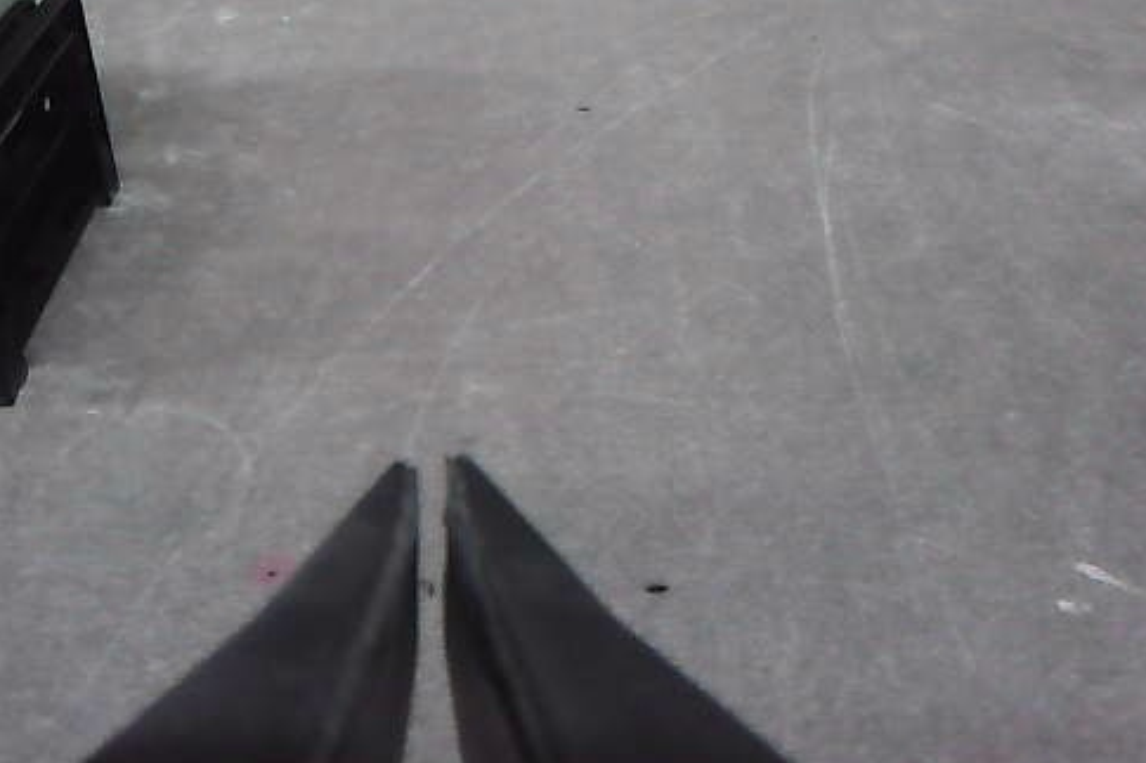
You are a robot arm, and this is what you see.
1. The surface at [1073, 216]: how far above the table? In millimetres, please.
It's 0 mm up.
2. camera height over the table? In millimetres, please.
It's 205 mm up.
